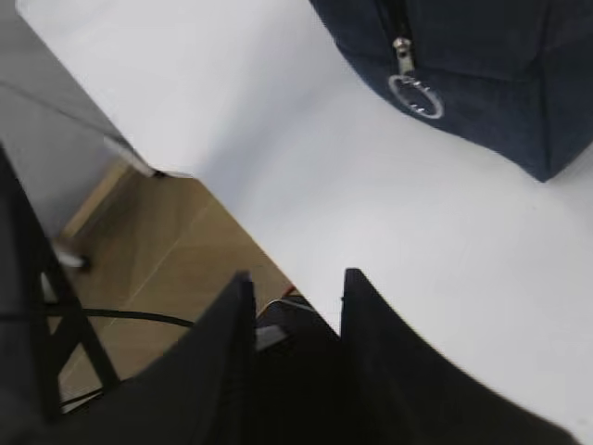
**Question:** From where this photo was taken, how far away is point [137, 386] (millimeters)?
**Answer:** The depth is 70 mm.

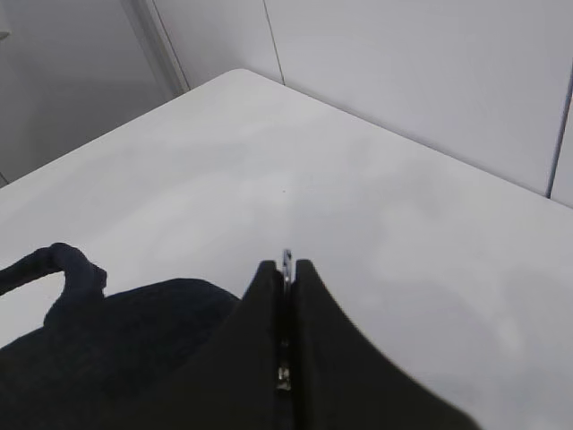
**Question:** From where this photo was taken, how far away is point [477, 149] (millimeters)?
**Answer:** The depth is 415 mm.

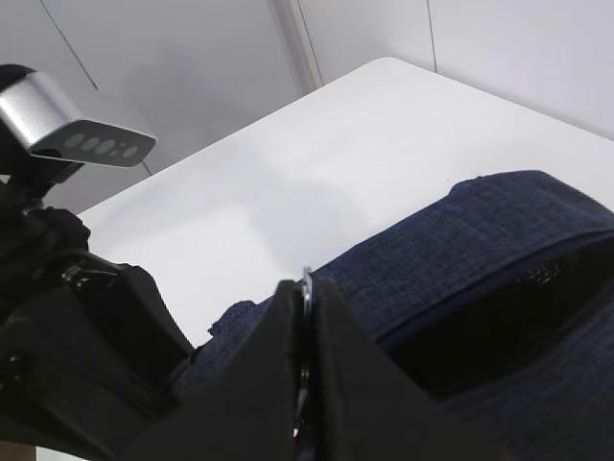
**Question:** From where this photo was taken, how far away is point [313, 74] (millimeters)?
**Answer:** The depth is 1101 mm.

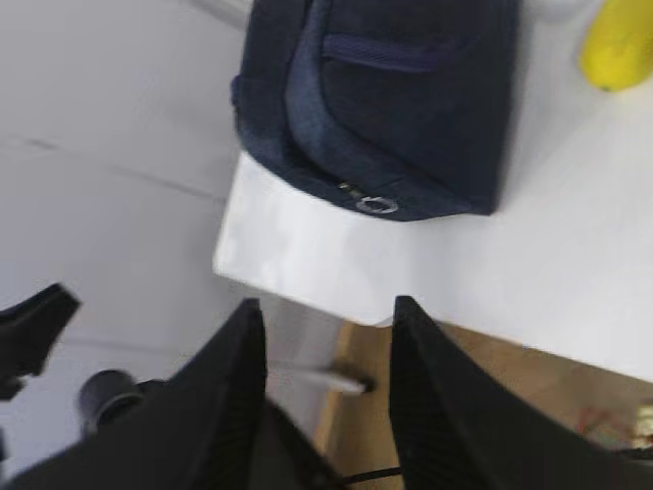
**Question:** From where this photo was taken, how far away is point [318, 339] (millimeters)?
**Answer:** The depth is 1487 mm.

